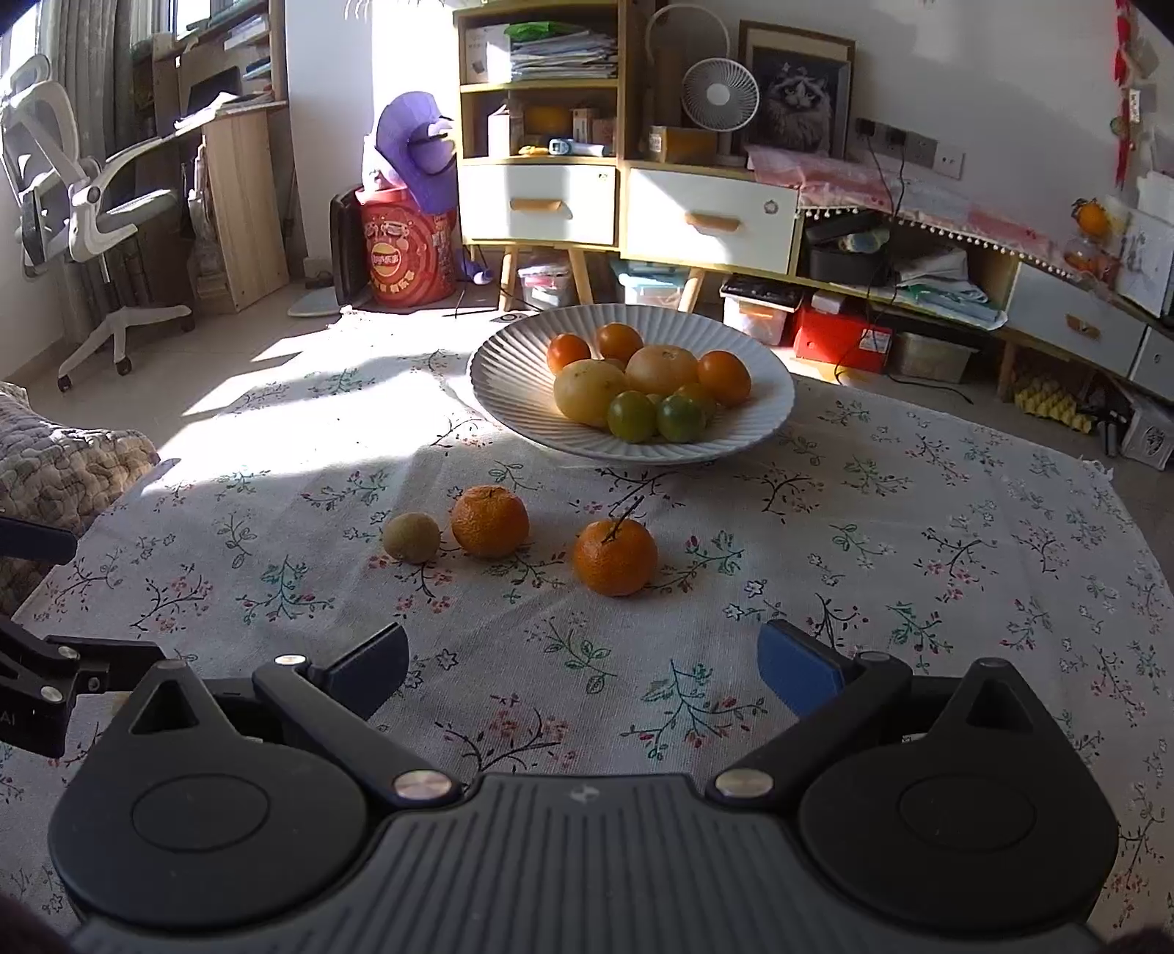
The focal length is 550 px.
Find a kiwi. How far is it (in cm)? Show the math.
Pixel: (412, 536)
Endpoints: (411, 512), (411, 563)
Apparent span = 563 - 512 = 51 px
True span: about 2.5 cm
Depth = focal length * true span / apparent span = 550 * 2.5 / 51 = 27.0 cm
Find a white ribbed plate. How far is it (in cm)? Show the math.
Pixel: (507, 360)
Endpoints: (468, 379), (796, 393)
Apparent span = sqrt((796 - 468)^2 + (393 - 379)^2) = 328 px
True span: about 20.3 cm
Depth = focal length * true span / apparent span = 550 * 20.3 / 328 = 34.0 cm
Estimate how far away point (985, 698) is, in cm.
6.8
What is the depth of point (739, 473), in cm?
31.2
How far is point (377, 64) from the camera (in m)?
1.137
